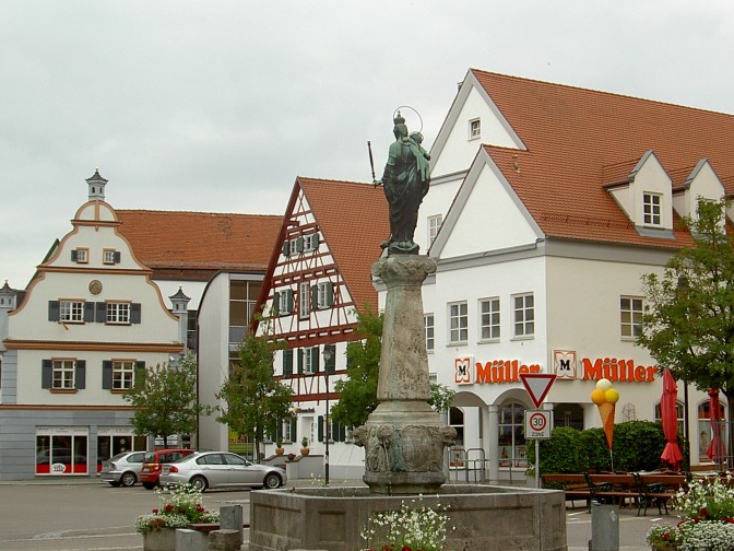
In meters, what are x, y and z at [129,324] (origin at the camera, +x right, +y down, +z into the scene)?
(-11.31, 2.33, 63.42)

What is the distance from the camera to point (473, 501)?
1469cm

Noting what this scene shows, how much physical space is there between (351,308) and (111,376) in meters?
14.8

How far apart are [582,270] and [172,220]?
43.3 meters

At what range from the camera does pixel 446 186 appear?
4777cm

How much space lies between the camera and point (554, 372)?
3978 centimetres

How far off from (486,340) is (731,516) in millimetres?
30359

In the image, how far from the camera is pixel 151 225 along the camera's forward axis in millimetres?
79436

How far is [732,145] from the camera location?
50215mm

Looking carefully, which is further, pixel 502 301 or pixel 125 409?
pixel 125 409

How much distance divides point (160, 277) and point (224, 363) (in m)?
10.3

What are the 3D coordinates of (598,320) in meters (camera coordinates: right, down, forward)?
(7.30, 1.43, 41.29)

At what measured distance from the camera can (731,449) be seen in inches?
1279

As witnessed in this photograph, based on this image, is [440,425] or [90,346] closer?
[440,425]

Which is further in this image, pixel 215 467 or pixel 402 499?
pixel 215 467

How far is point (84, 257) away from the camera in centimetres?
6308

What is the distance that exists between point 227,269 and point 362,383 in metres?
26.9

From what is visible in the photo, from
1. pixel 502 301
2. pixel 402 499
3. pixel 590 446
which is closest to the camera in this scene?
pixel 402 499

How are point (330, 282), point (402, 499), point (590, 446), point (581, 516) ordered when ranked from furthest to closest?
point (330, 282) → point (590, 446) → point (581, 516) → point (402, 499)

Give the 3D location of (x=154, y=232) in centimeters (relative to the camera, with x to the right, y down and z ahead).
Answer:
(-1259, -255, 7898)

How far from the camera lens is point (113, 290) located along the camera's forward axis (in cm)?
6330

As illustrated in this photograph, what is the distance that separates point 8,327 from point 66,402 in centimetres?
436

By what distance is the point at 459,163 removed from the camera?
47104mm
